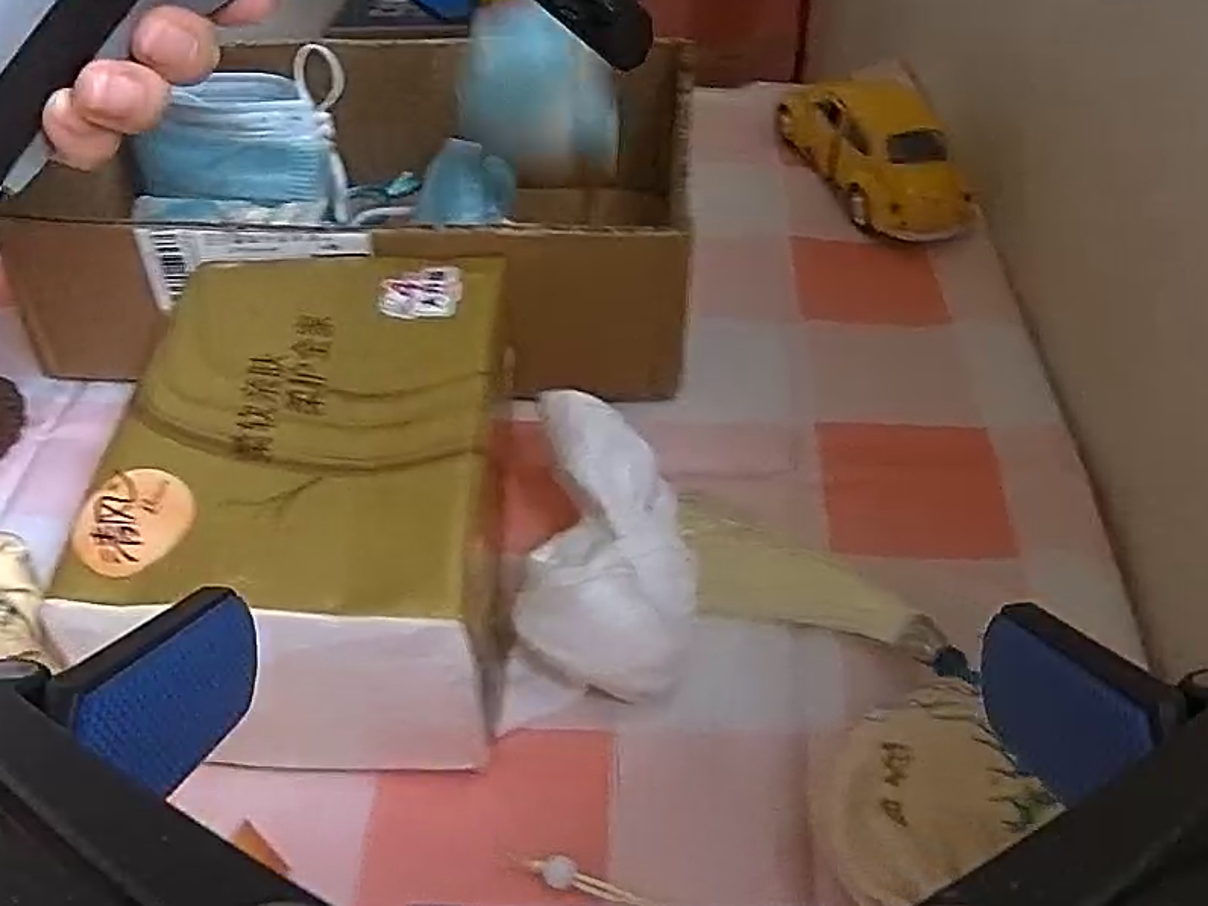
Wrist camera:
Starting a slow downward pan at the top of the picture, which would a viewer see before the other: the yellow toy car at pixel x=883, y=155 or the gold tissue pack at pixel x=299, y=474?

The yellow toy car

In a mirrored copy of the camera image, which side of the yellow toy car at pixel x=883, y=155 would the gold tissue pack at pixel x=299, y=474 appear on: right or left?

Right

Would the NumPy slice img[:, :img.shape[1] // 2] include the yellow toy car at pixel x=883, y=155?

No

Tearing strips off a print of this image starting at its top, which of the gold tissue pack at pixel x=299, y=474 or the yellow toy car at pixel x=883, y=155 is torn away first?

The yellow toy car

